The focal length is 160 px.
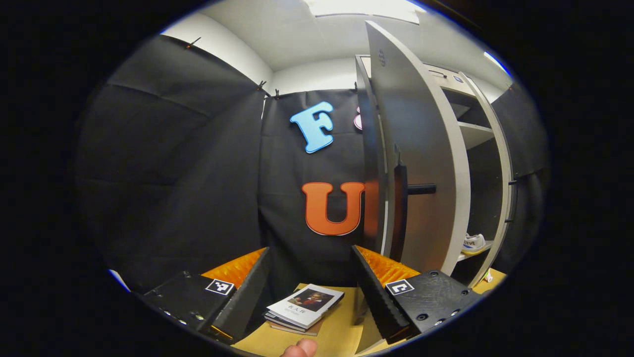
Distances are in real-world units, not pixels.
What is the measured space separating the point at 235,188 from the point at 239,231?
0.228 metres

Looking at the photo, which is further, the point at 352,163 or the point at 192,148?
the point at 352,163

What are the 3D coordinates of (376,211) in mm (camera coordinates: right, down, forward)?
(141, 85, 344)

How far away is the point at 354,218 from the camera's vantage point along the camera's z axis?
756 millimetres

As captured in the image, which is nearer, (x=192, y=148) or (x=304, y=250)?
(x=192, y=148)

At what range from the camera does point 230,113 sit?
628mm

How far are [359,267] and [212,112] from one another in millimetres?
762

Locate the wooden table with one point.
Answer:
(341, 332)

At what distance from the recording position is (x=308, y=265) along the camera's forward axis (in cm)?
72.9

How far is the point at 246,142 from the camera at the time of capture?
73.9cm

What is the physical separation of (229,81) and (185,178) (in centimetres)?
59.2

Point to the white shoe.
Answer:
(474, 241)

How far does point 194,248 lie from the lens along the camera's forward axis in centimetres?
40.6

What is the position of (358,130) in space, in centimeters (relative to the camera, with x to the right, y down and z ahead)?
(24.8, -31.9, 84.9)

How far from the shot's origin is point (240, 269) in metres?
0.093

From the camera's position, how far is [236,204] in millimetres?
649

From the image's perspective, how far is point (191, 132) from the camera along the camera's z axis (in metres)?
0.439

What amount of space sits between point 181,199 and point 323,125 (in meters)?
0.834

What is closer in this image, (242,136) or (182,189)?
(182,189)
